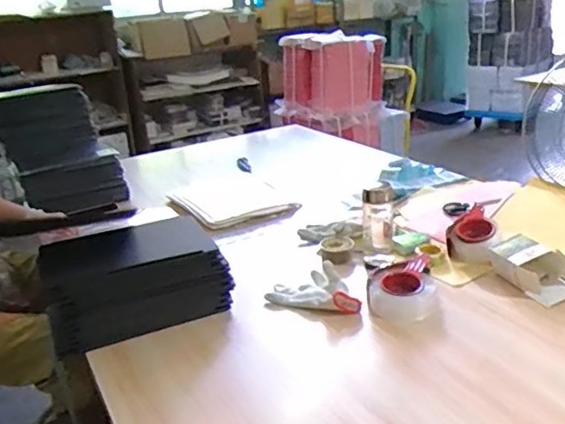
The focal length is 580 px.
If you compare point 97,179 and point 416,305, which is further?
point 97,179

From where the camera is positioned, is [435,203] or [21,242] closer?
[21,242]

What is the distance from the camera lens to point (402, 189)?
5.430 ft

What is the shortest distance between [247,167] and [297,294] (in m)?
0.90

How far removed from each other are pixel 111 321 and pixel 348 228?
59.6 centimetres

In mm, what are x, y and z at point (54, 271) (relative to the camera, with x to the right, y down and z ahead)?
(-431, 113, 1095)

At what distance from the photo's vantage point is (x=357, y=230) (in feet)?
4.54

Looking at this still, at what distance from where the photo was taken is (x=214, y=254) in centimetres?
112.7

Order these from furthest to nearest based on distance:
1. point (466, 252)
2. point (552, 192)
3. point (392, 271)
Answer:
point (552, 192), point (466, 252), point (392, 271)

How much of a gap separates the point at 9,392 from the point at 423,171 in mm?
1718

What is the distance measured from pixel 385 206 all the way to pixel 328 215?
0.34 metres

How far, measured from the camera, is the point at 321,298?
1.14 m

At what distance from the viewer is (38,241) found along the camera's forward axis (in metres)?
1.24

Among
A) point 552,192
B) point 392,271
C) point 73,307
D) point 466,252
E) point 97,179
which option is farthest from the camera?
point 97,179

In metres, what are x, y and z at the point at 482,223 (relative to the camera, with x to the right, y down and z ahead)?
(0.443, 0.026, 1.277)

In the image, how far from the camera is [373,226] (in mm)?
1292

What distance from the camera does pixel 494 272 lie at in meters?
1.21

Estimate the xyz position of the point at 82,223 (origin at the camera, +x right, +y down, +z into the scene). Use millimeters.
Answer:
(-436, 24, 1259)

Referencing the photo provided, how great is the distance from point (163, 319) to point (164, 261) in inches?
4.45

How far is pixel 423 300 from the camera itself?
109.1cm

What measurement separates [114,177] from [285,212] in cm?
59.5

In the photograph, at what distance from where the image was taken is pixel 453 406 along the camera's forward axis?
87.4 cm

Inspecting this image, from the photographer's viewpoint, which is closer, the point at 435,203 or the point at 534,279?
the point at 534,279
